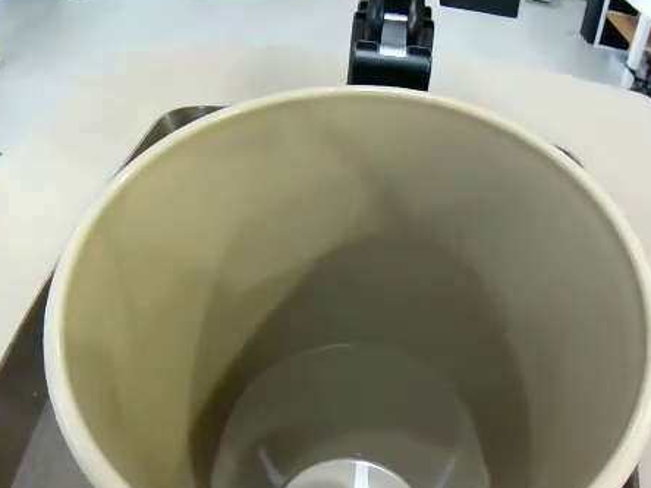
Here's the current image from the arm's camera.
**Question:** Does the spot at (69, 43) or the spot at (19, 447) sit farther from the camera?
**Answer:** The spot at (69, 43).

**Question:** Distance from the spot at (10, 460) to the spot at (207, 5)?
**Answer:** ~3190 mm.

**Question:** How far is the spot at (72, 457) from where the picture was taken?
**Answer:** ~206 mm.

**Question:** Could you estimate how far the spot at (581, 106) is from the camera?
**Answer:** ~417 mm.

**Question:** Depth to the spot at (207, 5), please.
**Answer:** ~2938 mm.

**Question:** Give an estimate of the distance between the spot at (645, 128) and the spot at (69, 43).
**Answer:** ~3115 mm.

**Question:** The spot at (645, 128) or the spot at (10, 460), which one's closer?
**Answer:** The spot at (10, 460).

